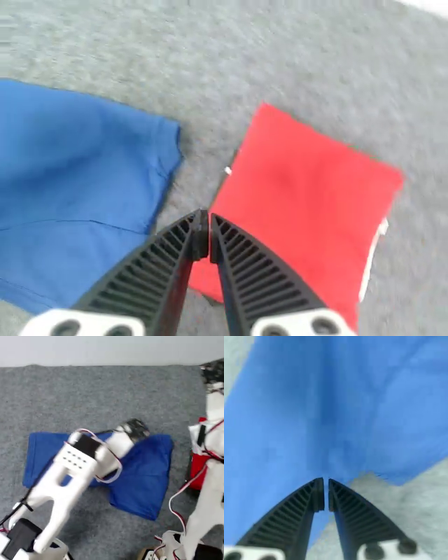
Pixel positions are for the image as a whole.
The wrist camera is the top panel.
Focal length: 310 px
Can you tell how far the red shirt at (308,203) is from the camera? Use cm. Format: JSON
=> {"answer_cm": 27.9}
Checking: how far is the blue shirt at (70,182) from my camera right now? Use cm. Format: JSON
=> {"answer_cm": 29.5}
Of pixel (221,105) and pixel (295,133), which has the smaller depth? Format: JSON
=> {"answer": "pixel (295,133)"}
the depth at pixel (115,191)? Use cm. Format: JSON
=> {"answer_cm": 30.3}
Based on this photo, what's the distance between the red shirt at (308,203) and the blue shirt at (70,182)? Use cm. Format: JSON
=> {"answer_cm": 21.9}
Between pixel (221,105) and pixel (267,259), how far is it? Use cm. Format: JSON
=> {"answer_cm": 26.4}
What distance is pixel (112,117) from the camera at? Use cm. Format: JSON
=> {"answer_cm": 31.2}
